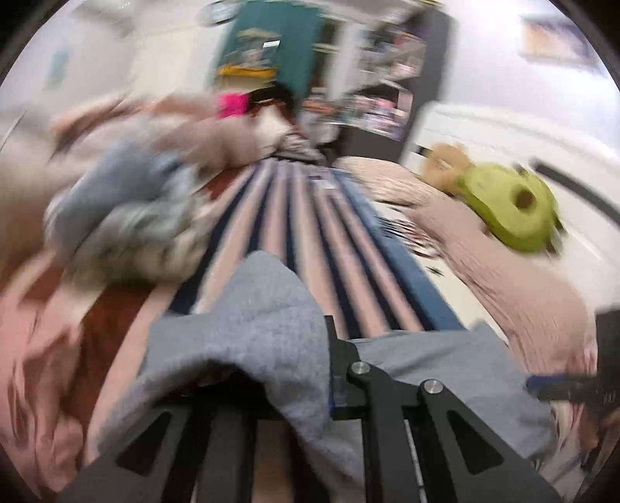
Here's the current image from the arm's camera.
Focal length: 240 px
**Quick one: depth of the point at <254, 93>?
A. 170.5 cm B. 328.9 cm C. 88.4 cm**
A

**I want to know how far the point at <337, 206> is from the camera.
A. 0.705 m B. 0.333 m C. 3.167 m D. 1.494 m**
A

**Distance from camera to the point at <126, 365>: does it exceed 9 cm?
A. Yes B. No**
A

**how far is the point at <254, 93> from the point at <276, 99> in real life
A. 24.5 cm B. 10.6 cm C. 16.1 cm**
A

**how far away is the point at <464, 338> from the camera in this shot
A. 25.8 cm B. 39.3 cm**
A

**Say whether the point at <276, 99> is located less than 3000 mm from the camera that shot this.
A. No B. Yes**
B

